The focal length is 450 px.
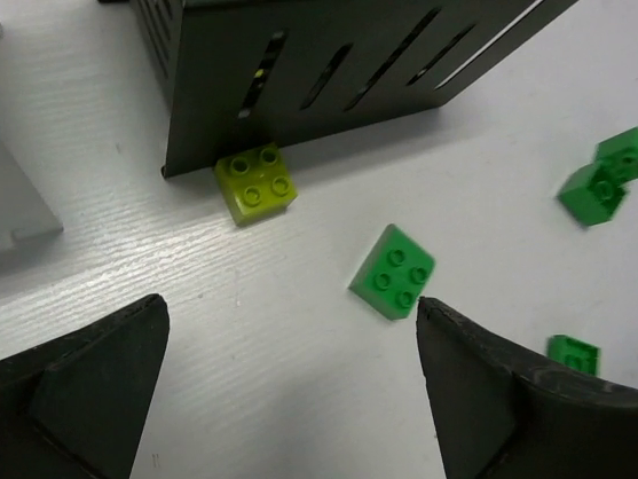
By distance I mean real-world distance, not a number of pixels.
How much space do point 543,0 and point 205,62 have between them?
5.94 inches

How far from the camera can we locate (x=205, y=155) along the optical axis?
0.219 meters

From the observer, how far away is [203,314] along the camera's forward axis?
0.222m

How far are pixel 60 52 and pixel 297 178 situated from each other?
0.136m

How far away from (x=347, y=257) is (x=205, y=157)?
0.095 metres

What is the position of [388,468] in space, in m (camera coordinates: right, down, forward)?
(0.038, 0.124, 0.239)

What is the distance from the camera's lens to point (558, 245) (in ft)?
1.041

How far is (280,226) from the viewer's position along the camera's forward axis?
246mm

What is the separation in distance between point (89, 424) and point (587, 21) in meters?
0.454

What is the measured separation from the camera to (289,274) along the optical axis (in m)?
0.242

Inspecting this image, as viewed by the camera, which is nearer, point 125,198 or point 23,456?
point 23,456

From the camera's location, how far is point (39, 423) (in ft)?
0.251

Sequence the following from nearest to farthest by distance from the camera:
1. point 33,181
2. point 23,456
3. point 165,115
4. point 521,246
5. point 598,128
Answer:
point 23,456 → point 33,181 → point 165,115 → point 521,246 → point 598,128

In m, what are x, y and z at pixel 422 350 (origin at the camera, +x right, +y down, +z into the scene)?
(0.032, 0.035, 0.141)

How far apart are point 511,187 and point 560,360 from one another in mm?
118

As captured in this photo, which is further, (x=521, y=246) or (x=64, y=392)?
(x=521, y=246)

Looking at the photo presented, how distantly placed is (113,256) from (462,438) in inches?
6.90

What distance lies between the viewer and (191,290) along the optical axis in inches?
8.75

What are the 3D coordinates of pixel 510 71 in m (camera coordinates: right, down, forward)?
(0.141, -0.123, 0.337)

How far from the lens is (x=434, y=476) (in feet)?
0.810

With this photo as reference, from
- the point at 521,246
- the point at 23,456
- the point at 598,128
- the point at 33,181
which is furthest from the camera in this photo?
the point at 598,128

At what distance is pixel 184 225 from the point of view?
0.228m

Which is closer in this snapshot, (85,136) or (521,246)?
(85,136)
